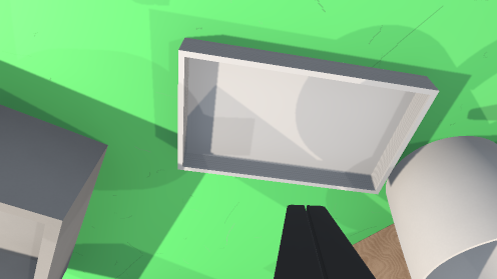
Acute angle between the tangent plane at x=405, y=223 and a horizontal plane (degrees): 87 deg
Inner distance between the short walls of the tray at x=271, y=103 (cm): 10 cm
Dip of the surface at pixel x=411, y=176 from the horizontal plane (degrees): 85 deg
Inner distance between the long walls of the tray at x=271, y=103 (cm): 6 cm
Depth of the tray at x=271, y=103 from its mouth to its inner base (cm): 1 cm
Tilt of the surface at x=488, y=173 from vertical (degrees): 4 deg
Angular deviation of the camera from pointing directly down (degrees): 38 deg
